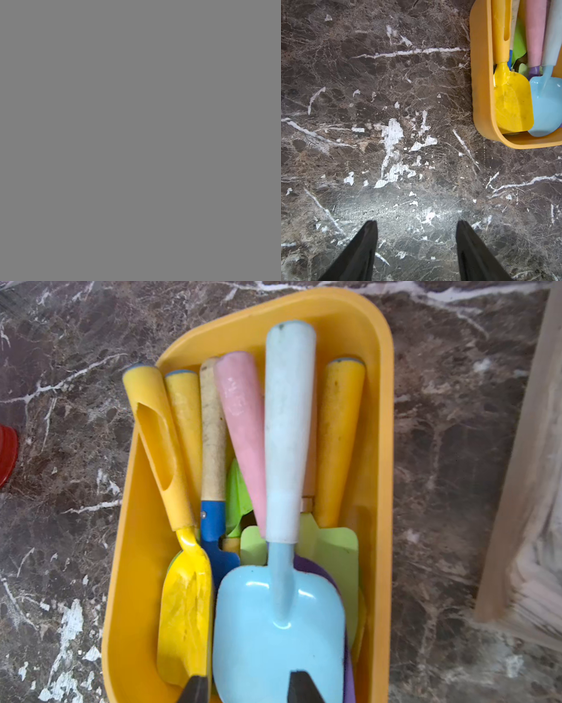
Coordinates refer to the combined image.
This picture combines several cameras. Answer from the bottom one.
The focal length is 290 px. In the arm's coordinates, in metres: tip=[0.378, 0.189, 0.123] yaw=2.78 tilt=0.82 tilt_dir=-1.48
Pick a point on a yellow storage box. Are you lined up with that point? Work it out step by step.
Yellow storage box: pixel (128, 626)
Where the gripper would land, going straight down: (294, 663)
Error right in the picture ≈ -0.112 m
Error up in the picture ≈ 0.014 m
Picture right, in the arm's axes = (cos(yaw), sin(yaw)) = (cos(2.78), sin(2.78)) = (-0.935, 0.354)
Picture up, in the arm's axes = (-sin(yaw), cos(yaw)) = (-0.354, -0.935)
Move = error right × picture right + error up × picture up = -0.112 × (-0.935, 0.354) + 0.014 × (-0.354, -0.935) = (0.100, -0.053) m
New position = tip + move = (0.378, 0.189) + (0.100, -0.053) = (0.478, 0.136) m
Length of the move = √(0.100² + (-0.053)²) = 0.113 m
Lined up (within 0.02 m)? 0.113 ≥ 0.02, so no
